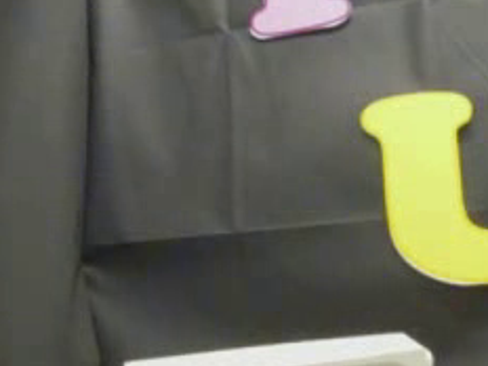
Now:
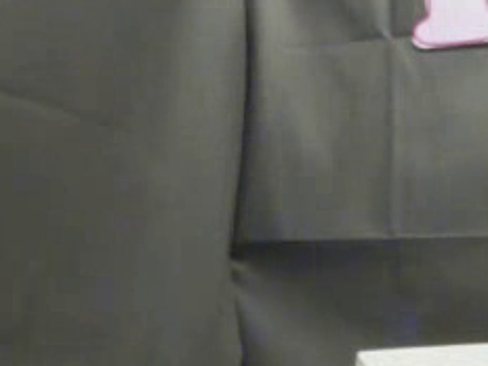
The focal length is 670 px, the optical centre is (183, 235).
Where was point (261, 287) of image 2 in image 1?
[115, 289]
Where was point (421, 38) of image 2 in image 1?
[258, 29]
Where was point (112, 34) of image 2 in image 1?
out of view
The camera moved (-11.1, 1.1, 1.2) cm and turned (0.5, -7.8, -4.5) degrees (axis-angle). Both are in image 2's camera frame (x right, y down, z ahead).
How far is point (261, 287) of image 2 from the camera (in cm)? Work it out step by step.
In image 1: (115, 289)
Lens distortion: too large to triangulate
Depth by eye ≈ 120.7 cm
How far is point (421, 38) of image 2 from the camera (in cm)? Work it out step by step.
In image 1: (258, 29)
Lens distortion: too large to triangulate
Depth by eye ≈ 112.8 cm
